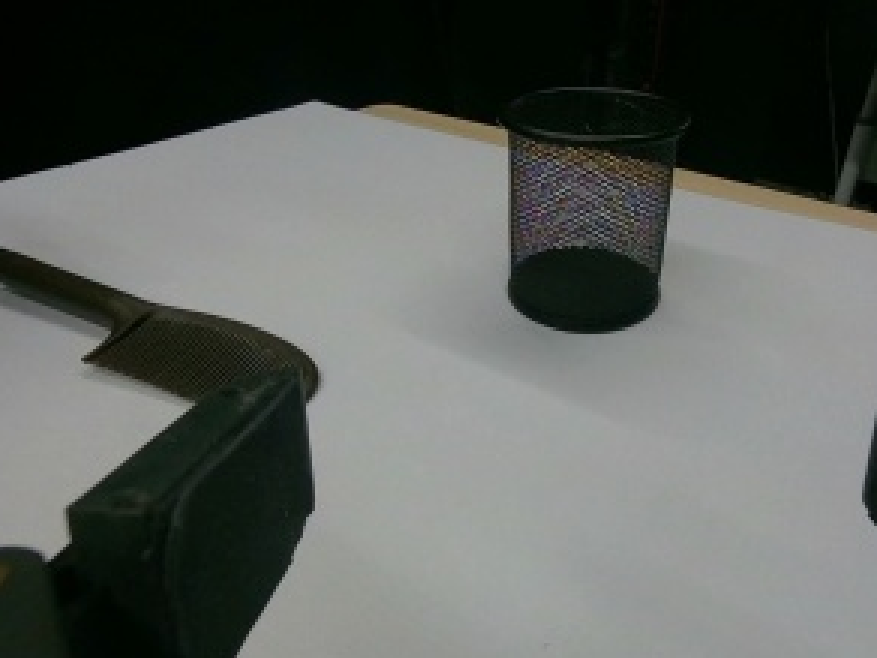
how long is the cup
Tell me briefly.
Looks like 0.13 m.
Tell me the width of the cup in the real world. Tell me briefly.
0.07 m, roughly.
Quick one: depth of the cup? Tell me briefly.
The cup sits about 0.31 m away.
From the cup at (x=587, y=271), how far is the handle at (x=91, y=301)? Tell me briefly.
~0.25 m
